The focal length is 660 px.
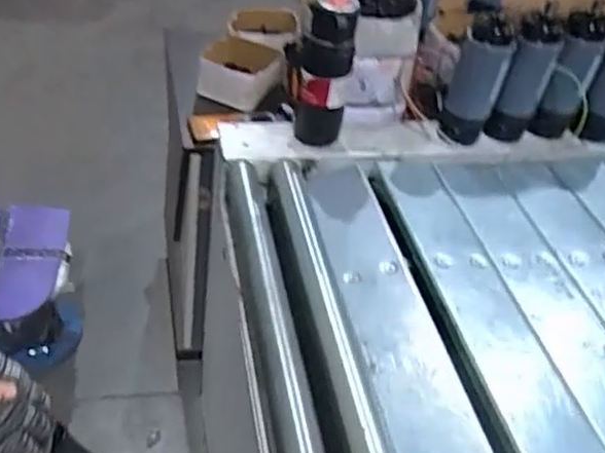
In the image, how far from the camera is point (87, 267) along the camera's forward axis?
1.919m

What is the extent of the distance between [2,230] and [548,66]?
3.569 ft

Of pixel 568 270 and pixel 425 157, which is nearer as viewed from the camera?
pixel 568 270

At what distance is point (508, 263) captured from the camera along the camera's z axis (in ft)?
3.046

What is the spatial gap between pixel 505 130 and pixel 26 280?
956mm

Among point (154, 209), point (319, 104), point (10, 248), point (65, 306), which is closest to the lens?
point (319, 104)

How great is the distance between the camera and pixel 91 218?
6.337 ft

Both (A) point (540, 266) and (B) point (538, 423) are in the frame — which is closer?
(B) point (538, 423)

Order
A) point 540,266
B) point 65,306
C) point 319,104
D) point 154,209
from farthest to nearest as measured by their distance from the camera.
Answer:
point 154,209, point 65,306, point 319,104, point 540,266

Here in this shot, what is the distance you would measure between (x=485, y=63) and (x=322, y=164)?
299 millimetres

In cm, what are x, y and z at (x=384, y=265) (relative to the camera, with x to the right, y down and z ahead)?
(10.6, 5.1, 90.6)

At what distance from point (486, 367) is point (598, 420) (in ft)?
0.405

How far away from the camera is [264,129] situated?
1.076 meters

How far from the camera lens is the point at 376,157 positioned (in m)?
1.087

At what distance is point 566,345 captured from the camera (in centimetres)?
83.5

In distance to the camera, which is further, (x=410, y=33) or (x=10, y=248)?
(x=10, y=248)

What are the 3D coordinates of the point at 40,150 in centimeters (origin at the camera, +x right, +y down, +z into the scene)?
(-86.9, -25.3, 209.8)

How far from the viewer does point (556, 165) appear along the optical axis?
113.2 cm

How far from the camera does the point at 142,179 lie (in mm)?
1856

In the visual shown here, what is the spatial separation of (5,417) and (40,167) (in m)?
1.759

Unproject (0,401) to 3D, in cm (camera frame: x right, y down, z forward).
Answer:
(-21.4, 12.4, 45.4)

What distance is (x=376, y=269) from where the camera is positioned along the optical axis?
90.0cm

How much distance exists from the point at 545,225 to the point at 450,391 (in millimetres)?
357
